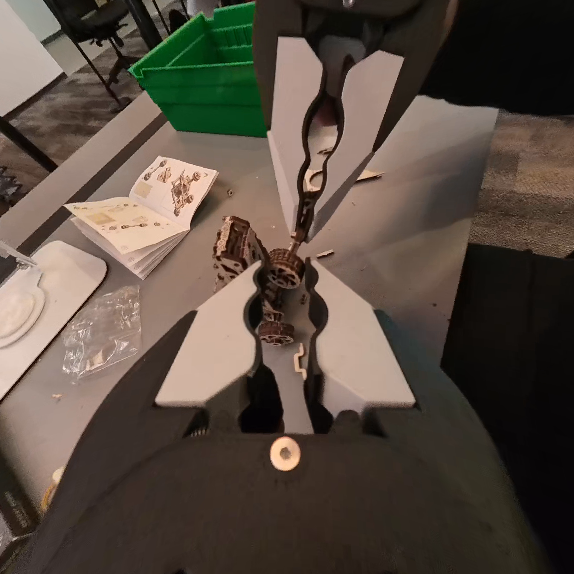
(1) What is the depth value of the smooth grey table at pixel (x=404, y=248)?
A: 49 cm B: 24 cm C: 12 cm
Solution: B
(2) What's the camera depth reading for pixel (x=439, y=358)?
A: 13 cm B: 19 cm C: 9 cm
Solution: B
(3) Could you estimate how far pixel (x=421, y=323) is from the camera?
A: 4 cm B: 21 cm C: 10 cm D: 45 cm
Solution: B
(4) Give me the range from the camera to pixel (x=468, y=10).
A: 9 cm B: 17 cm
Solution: B
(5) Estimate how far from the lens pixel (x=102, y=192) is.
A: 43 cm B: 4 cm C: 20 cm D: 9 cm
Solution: A
